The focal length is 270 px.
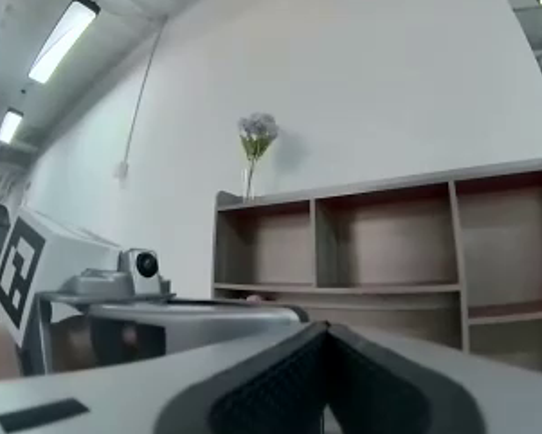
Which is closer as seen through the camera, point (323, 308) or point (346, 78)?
point (323, 308)

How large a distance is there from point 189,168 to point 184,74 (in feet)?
1.990

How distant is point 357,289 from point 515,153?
51.3 cm

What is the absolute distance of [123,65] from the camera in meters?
2.041

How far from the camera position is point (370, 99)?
2.396 ft

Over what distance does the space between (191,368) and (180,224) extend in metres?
1.110

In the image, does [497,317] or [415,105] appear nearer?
[497,317]

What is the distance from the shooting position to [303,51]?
3.008ft

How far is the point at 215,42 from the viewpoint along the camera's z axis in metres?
1.281

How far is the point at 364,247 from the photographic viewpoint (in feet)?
2.171

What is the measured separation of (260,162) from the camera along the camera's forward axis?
3.069 ft

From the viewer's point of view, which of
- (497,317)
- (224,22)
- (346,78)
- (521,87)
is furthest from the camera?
(224,22)

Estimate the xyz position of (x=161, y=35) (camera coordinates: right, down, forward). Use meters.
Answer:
(-0.858, -1.289, 1.741)

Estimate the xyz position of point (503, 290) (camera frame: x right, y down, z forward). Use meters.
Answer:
(0.503, 0.179, 0.456)

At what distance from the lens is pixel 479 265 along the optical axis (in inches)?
19.48

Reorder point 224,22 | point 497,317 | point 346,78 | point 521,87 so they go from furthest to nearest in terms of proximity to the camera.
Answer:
point 224,22 → point 346,78 → point 521,87 → point 497,317

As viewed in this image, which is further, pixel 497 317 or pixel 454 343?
pixel 454 343

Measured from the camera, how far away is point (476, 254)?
0.502 m

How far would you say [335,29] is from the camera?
2.785 ft

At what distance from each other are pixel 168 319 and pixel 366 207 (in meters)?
0.629

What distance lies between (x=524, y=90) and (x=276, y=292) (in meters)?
0.895

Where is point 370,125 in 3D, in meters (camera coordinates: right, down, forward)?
(0.280, -0.268, 0.719)

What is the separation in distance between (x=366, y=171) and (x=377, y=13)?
2.006ft
